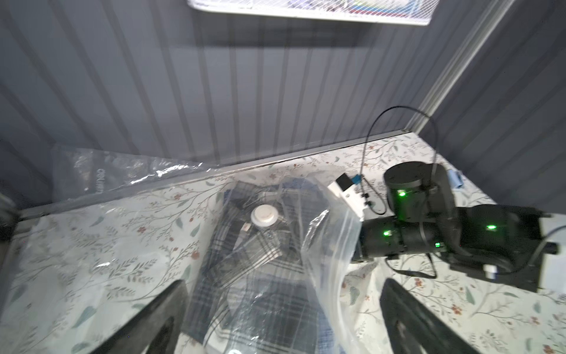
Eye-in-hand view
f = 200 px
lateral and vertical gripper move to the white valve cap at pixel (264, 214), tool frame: left 1.4 inches; down 5.9 inches
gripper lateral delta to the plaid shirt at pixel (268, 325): left 0.9 inches
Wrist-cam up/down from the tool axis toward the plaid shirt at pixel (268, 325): down
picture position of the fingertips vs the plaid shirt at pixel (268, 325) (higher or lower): higher
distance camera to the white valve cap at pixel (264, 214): 15.3 inches
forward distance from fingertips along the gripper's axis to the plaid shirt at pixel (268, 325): 4.4 inches
